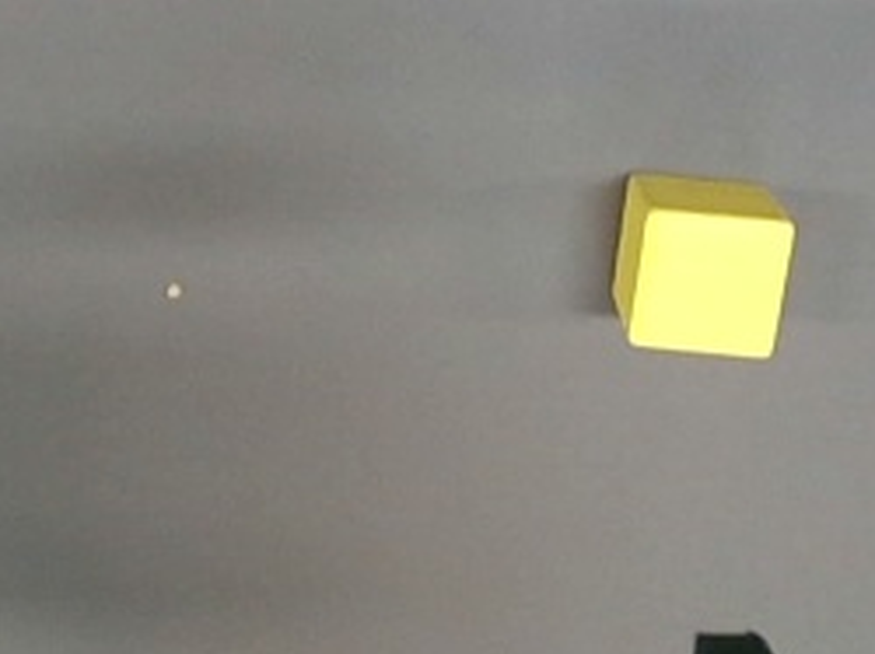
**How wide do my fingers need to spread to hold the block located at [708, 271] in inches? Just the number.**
2.3

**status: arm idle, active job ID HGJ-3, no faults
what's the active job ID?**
The active job ID is HGJ-3.

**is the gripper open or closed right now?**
I can't tell, since only a small dark piece shows at the bottom edge and it may not even be the gripper.

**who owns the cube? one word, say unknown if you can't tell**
Unknown

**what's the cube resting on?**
The cube is resting on a plain grey surface.

